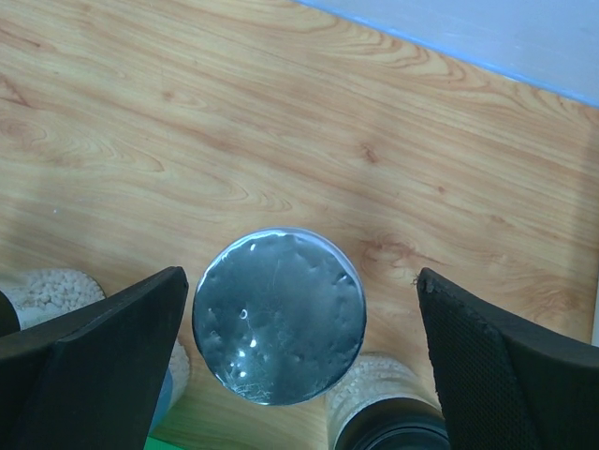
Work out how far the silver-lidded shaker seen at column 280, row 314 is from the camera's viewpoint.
About 129 mm.
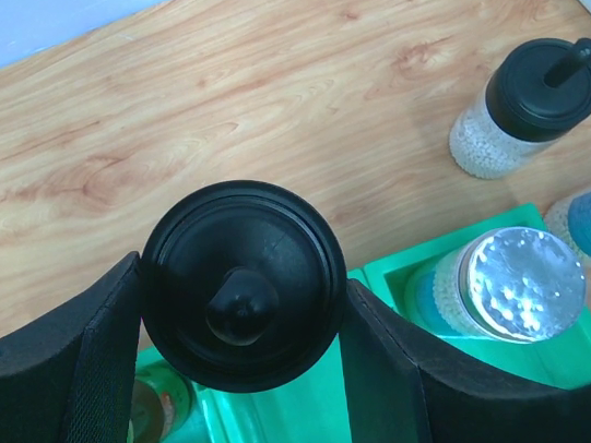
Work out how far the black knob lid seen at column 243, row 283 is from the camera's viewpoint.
About 115 mm.
